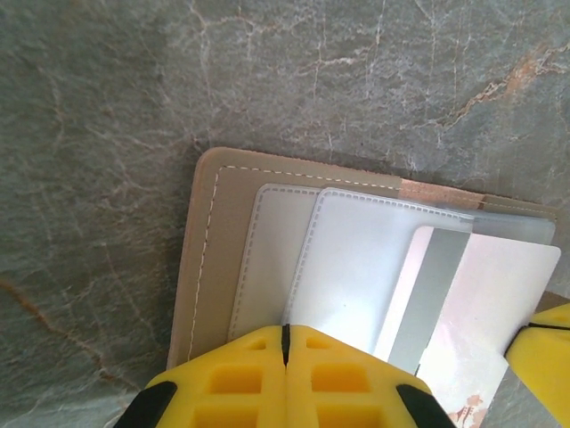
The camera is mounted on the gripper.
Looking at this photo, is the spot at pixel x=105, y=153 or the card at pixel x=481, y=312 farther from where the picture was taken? card at pixel x=481, y=312
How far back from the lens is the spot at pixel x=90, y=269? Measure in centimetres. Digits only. 7.1
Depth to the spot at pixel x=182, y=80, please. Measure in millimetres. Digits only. 67
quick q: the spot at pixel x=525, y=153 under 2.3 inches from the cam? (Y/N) N
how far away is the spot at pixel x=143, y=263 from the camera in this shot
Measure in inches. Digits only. 3.0
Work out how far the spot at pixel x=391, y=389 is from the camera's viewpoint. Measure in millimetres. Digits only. 61
